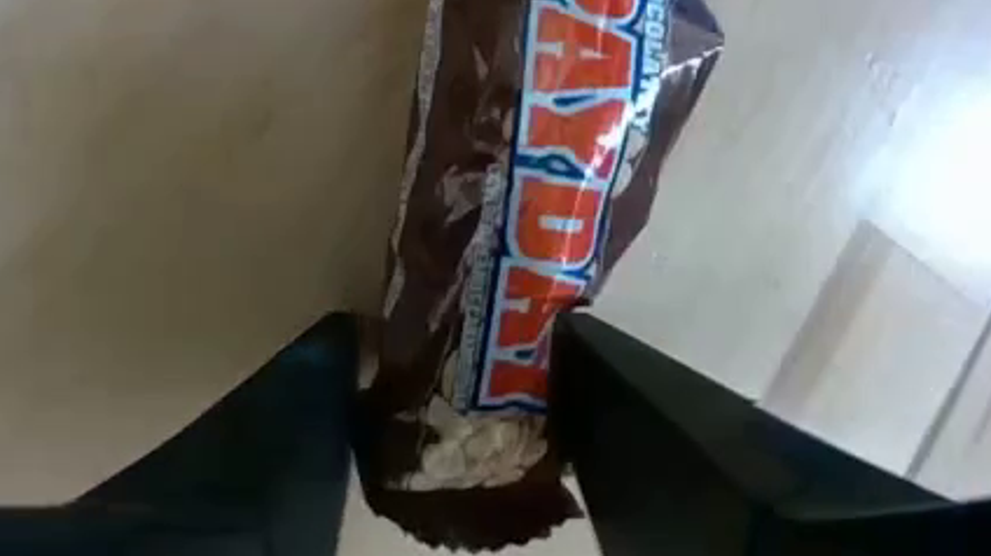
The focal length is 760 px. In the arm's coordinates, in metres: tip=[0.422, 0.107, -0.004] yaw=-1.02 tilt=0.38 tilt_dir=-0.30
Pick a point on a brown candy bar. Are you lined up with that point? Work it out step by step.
Brown candy bar: pixel (548, 160)
Going straight down, the gripper lands at: (478, 361)
Gap right in the picture: about -0.003 m
Gap up in the picture: about 0.029 m
Picture right, in the arm's axes = (cos(yaw), sin(yaw)) = (cos(-1.02), sin(-1.02)) = (0.523, -0.852)
Picture up, in the arm's axes = (-sin(yaw), cos(yaw)) = (0.852, 0.523)
Move = gap right * picture right + gap up * picture up = -0.003 * (0.523, -0.852) + 0.029 * (0.852, 0.523) = (0.023, 0.018) m
Goal = tip + move = (0.422, 0.107) + (0.023, 0.018) = (0.445, 0.125) m
Length of the move = sqrt(0.023^2 + 0.018^2) = 0.029 m
Lined up (within 0.02 m)? 0.029 >= 0.02, so no
